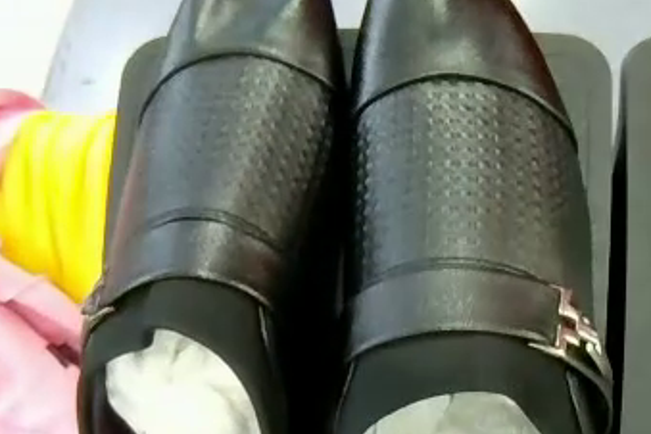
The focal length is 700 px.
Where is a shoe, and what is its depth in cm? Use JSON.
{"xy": [479, 365], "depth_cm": 17.8}
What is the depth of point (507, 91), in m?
0.23
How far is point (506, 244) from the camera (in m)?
0.20
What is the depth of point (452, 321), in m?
0.18
